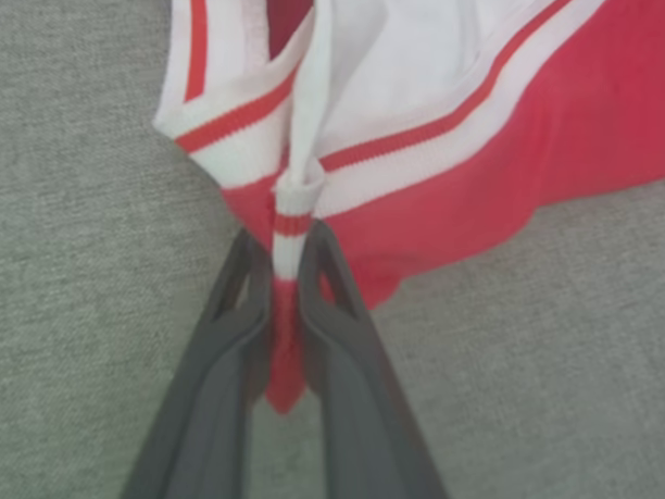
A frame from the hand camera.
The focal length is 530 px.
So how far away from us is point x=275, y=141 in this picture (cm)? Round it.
10 cm

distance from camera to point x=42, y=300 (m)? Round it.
0.12 m

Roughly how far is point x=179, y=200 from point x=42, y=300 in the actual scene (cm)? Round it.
4 cm

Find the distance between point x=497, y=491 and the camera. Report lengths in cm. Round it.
13 cm

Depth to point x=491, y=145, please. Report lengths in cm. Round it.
13 cm

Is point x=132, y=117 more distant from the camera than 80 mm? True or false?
true

